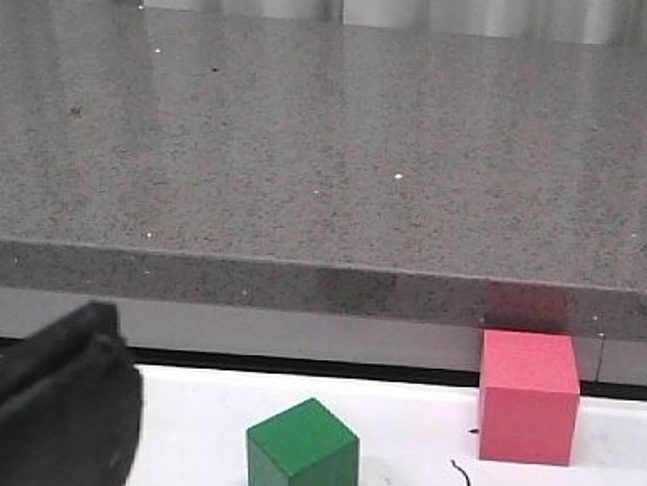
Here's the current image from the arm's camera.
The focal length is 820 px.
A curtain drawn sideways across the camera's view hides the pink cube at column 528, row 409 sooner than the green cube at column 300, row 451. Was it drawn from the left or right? right
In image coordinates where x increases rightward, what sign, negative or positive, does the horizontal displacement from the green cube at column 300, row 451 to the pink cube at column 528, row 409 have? positive
